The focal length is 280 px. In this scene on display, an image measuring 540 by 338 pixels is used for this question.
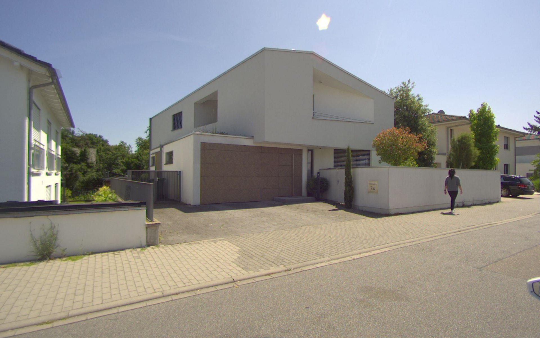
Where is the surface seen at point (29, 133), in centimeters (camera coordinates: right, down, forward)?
(-778, -115, 890)

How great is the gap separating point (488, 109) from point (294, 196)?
1284cm

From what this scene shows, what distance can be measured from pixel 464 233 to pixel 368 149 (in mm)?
9703

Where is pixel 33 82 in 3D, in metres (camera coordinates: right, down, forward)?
(-6.79, -2.40, 7.86)

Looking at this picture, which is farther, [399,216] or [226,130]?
[226,130]

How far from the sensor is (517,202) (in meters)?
14.1

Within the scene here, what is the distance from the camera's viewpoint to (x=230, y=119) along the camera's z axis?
14184 millimetres

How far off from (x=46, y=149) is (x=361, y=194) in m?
14.3

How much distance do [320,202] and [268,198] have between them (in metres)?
2.48

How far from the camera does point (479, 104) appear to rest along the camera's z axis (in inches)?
646

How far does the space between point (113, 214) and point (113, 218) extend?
0.08 meters

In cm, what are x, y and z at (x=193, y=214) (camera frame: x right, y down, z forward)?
(-260, 138, 923)

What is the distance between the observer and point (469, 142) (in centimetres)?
1438

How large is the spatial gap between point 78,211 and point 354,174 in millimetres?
9651

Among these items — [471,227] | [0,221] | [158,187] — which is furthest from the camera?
[158,187]

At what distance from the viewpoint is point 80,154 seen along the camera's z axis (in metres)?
36.1

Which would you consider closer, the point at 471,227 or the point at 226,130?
the point at 471,227

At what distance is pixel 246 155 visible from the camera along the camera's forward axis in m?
12.7

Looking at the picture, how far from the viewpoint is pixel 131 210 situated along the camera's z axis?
18.7 feet

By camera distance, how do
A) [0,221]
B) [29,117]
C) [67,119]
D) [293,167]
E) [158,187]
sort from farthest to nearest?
[67,119]
[293,167]
[158,187]
[29,117]
[0,221]

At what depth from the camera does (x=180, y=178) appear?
12704 millimetres

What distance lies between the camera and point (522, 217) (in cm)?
970
